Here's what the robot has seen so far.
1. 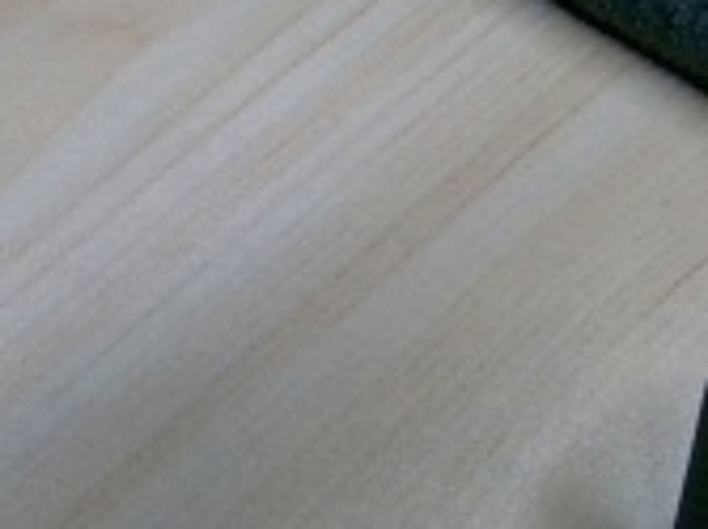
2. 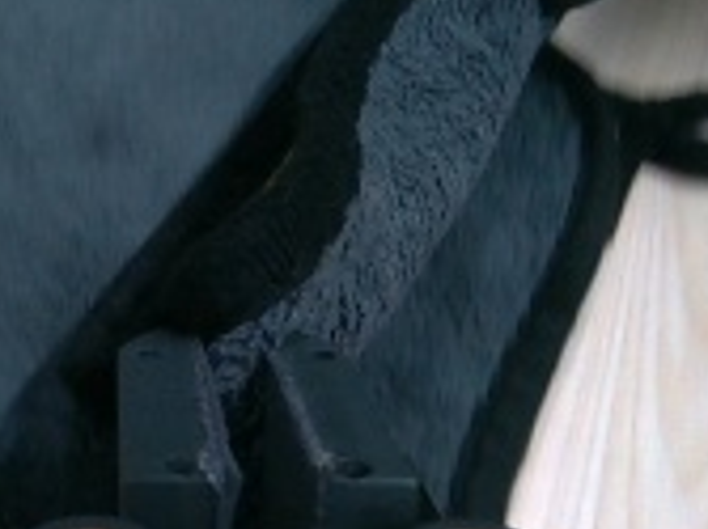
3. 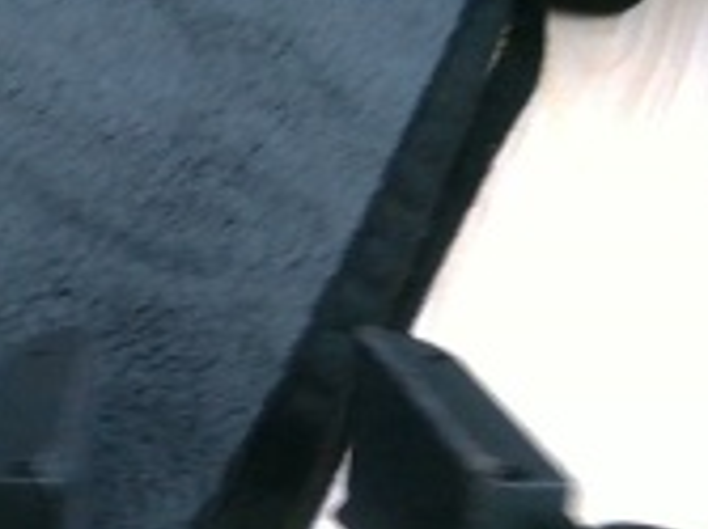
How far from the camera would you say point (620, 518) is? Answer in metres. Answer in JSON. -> {"result_m": 0.154}
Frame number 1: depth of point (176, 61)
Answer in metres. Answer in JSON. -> {"result_m": 0.130}
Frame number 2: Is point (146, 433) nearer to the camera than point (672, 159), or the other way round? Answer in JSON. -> {"result": "point (146, 433)"}
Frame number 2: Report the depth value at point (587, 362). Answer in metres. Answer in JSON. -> {"result_m": 0.205}
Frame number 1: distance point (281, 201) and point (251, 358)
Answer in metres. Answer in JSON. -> {"result_m": 0.023}
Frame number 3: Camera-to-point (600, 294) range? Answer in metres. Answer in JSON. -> {"result_m": 0.183}
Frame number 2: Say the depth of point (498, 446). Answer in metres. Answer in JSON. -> {"result_m": 0.177}
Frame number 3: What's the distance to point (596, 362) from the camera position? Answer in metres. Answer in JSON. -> {"result_m": 0.172}
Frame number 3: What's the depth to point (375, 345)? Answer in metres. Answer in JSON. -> {"result_m": 0.097}
